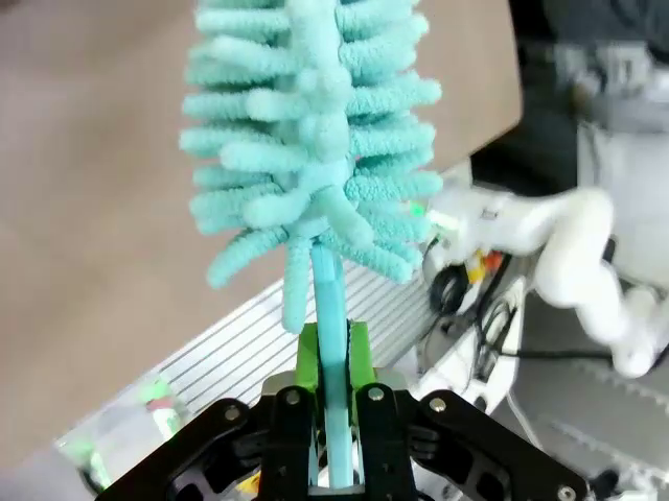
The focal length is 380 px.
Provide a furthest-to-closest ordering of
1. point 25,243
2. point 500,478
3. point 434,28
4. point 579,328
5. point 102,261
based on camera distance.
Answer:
point 579,328, point 434,28, point 102,261, point 25,243, point 500,478

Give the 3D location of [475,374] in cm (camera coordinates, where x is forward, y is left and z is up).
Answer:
(104.1, -41.6, -35.1)

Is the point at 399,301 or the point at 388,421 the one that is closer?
the point at 388,421

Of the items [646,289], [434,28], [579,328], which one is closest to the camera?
[434,28]

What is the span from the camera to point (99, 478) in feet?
1.599

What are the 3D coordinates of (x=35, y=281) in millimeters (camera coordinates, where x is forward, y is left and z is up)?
(287, 292, -24)

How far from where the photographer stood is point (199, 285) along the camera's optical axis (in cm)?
40.8

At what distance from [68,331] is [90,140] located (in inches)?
7.67

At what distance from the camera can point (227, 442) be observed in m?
0.097

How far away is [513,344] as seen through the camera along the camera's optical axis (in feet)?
3.907

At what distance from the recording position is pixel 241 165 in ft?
0.308

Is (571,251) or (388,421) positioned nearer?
(388,421)

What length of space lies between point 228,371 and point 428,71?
1.981 ft

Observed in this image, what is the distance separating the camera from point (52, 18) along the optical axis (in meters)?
0.224

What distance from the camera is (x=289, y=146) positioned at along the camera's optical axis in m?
0.096

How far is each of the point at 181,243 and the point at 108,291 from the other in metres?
0.095

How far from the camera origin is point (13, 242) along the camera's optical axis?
0.265 meters

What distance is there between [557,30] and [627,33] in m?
0.254

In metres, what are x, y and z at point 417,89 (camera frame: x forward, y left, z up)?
(0.101, -0.024, 0.048)

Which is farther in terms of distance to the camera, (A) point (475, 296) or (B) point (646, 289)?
(A) point (475, 296)

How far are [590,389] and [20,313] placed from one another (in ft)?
10.642

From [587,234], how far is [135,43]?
74.3cm

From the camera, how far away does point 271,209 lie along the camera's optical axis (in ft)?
0.317
